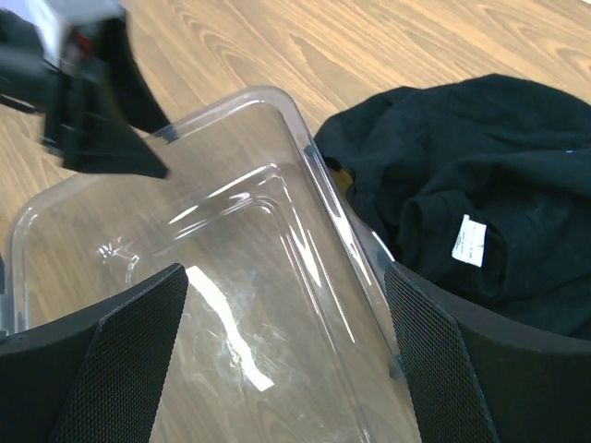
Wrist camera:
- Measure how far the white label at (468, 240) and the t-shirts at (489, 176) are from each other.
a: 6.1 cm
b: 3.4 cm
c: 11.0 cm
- a
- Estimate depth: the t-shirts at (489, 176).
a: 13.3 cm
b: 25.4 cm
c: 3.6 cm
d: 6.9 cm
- b
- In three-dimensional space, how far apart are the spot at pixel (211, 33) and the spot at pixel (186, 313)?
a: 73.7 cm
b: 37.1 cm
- b
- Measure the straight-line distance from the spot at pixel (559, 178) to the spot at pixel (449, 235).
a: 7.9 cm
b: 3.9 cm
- a
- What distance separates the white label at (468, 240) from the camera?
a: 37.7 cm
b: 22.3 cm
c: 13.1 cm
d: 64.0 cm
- b
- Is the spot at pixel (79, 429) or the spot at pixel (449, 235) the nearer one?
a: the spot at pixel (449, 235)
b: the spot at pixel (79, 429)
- b
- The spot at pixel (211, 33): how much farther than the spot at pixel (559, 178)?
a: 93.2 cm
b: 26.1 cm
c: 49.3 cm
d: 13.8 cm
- b
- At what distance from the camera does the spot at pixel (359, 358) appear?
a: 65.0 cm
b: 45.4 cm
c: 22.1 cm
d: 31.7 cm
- d
